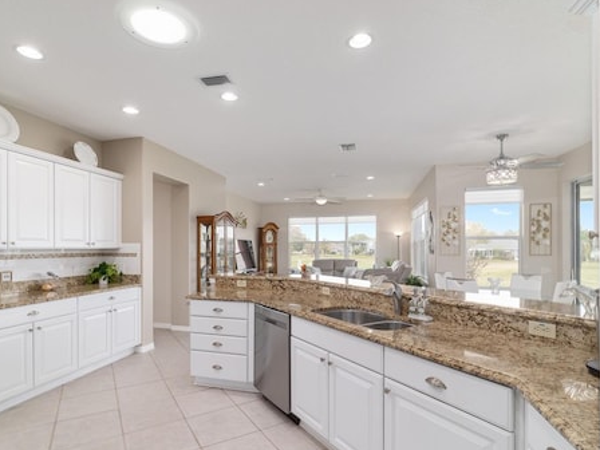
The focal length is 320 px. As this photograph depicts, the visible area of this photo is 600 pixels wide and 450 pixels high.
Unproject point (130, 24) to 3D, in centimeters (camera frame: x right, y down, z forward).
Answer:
(-106, -123, 203)

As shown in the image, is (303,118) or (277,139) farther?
(277,139)

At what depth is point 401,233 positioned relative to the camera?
977 centimetres

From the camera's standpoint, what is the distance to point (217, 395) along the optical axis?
282 cm

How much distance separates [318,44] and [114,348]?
3667mm

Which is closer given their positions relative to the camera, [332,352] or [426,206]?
[332,352]

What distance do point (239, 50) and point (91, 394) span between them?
3.18 m

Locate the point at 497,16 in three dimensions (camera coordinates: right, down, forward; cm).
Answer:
(116, -122, 207)

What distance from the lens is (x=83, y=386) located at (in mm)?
2931

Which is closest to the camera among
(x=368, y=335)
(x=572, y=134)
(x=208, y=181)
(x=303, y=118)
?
(x=368, y=335)

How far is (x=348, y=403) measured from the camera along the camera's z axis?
1.83 meters

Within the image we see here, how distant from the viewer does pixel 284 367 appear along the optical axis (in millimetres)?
2433

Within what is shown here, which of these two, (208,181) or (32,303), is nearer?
(32,303)

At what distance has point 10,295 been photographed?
2964mm

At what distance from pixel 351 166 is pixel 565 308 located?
14.2 feet

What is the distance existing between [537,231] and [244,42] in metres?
5.62

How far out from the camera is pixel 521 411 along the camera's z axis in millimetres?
1139

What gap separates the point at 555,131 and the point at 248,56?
384 centimetres

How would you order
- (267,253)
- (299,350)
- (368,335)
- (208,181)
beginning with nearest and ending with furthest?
(368,335)
(299,350)
(208,181)
(267,253)

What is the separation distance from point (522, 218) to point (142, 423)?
20.4 ft

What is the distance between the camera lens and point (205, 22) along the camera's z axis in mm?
2032

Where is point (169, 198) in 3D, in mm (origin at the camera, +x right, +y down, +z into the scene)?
(-2145, -408, 5192)

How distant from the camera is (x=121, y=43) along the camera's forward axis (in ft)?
7.26
